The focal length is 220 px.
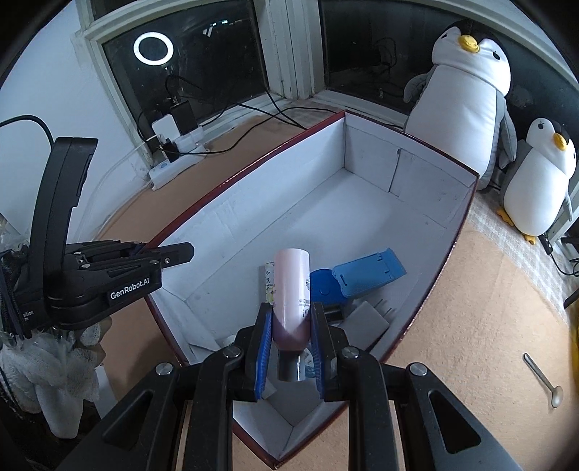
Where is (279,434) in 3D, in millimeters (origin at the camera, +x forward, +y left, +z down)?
(122, 8, 132)

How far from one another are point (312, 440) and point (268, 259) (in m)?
0.20

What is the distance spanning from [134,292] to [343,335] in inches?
4.71

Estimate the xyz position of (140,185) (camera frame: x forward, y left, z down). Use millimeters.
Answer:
(369, 309, -137)

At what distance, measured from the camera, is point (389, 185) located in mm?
285

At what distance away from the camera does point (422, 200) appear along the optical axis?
0.842 feet

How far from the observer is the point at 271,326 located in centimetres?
11.2

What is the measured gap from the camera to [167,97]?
308mm

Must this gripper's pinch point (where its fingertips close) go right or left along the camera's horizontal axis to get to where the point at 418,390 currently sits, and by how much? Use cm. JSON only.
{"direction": "right", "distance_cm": 4.1}

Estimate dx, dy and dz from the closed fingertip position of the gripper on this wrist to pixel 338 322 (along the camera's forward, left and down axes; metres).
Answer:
(0.064, -0.042, 0.028)

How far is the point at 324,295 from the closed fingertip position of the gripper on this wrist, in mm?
91

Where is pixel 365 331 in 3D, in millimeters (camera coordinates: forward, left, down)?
(183, -67, 71)

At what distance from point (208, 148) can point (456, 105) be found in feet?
1.52

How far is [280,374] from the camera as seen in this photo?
10.3 cm

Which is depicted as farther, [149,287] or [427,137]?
[427,137]

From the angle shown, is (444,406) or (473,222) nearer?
(444,406)

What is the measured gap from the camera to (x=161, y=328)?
4.91 inches

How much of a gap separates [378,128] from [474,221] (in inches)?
8.12

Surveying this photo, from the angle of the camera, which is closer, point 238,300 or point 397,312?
point 397,312

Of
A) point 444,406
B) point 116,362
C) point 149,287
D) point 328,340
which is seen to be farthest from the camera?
point 116,362

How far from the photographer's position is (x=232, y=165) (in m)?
0.37

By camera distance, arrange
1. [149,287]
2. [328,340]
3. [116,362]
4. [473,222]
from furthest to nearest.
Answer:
[473,222] > [116,362] > [149,287] > [328,340]

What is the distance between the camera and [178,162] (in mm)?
363

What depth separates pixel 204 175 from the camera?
14.36 inches

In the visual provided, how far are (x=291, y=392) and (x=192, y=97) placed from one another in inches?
22.69

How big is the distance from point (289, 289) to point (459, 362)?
21.4cm

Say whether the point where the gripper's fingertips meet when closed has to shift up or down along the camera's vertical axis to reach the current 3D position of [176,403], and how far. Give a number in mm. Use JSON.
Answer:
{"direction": "down", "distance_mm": 17}
